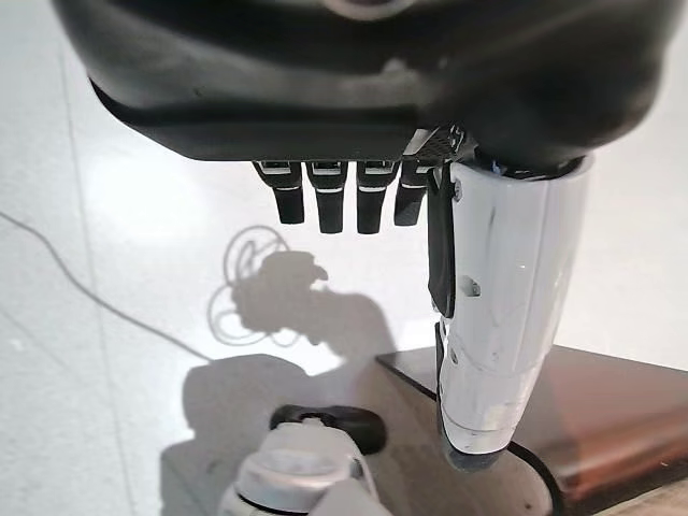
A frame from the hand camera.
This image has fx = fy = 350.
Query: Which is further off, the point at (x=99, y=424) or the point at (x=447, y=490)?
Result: the point at (x=447, y=490)
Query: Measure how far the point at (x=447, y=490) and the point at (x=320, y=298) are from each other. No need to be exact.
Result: 37cm
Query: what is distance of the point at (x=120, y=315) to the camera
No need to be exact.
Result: 52cm
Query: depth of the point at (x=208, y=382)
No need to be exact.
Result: 53cm
